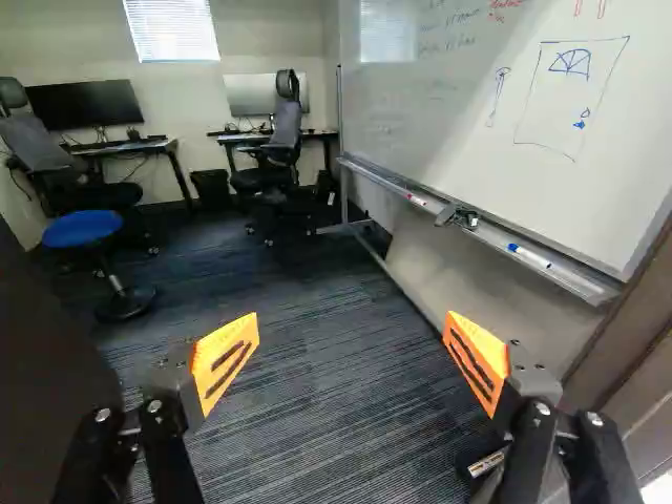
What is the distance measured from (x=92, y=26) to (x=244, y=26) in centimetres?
128.7

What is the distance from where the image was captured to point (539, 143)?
0.623m

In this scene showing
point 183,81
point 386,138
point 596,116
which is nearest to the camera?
point 596,116

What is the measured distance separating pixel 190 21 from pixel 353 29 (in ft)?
6.375

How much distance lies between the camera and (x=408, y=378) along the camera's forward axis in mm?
1110

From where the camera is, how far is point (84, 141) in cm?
240.2

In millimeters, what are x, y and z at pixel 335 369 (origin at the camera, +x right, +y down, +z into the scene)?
(-44, 490, 1150)

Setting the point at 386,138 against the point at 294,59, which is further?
the point at 294,59

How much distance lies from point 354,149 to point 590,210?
1.433 m

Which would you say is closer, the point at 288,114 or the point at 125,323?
the point at 125,323

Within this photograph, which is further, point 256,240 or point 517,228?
point 256,240

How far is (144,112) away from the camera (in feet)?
8.102

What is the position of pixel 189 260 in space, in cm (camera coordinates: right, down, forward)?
(-122.0, -1.4, 195.8)

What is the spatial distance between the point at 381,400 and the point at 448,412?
0.882 ft

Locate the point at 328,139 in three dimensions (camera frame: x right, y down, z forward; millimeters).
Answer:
(-209, -1521, 3072)

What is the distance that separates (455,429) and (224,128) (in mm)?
3320

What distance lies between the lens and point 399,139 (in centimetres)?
119.3

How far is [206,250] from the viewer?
6.879 ft

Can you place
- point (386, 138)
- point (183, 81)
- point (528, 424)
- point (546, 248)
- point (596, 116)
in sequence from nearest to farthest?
point (528, 424) → point (596, 116) → point (546, 248) → point (386, 138) → point (183, 81)

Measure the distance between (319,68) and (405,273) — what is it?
2.666 m

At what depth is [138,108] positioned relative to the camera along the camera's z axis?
7.602 ft

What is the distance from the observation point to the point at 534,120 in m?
0.620

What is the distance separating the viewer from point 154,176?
2.792 m
